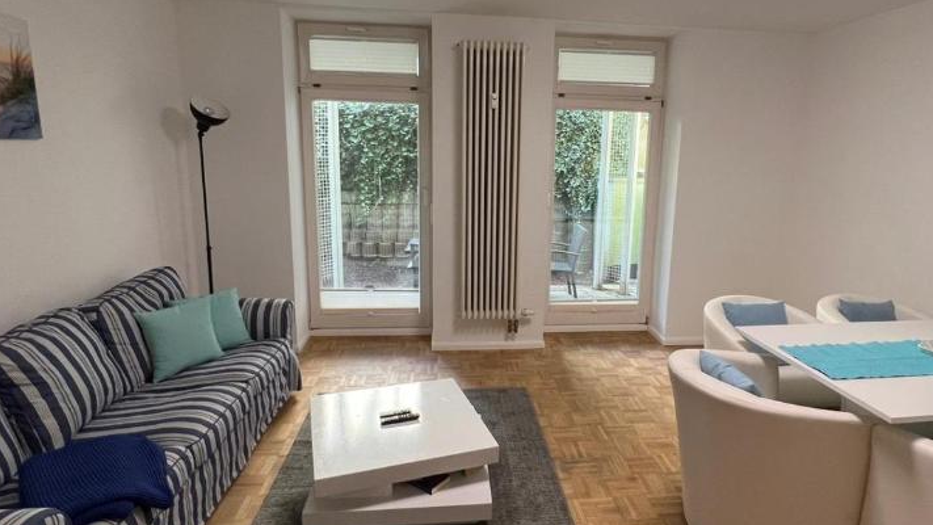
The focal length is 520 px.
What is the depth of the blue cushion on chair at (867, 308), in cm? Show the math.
Opposite edges: (838, 310), (896, 312)
Actual size ≈ 32.1 cm
Apparent size = √((896 − 838)² + (312 − 310)²) = 58 px
Depth = focal length × actual size ÷ apparent size = 520 × 32.1 ÷ 58 = 287.8 cm
